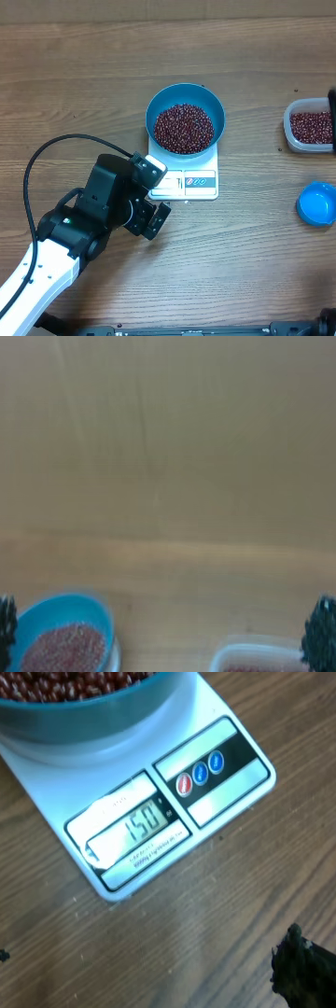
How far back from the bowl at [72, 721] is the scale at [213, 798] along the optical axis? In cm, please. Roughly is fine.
8 centimeters.
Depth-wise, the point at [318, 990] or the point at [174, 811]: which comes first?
The point at [318, 990].
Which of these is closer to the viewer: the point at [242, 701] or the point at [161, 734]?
The point at [161, 734].
